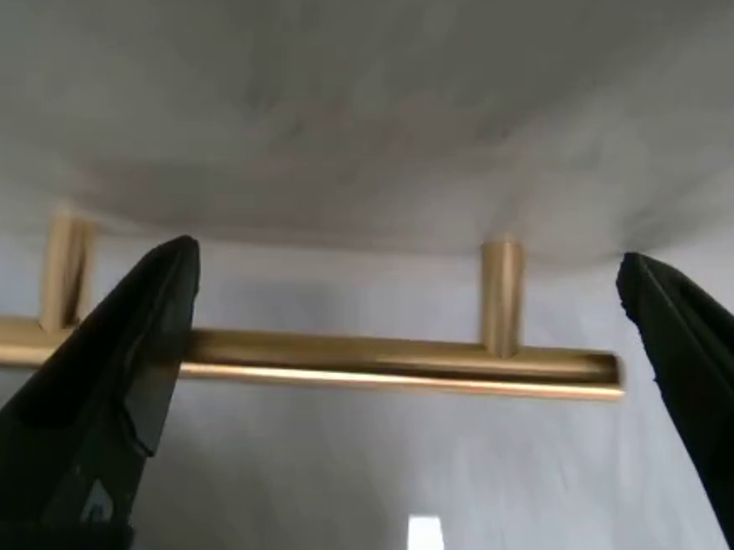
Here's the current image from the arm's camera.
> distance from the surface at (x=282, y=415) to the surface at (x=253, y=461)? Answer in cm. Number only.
5.2
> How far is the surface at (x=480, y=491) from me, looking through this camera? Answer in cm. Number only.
50.2
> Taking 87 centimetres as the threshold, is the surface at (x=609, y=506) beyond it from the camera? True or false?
False
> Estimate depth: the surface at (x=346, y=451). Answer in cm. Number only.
49.3
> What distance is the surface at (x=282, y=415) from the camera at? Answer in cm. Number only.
48.5
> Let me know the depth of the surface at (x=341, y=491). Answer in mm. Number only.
499
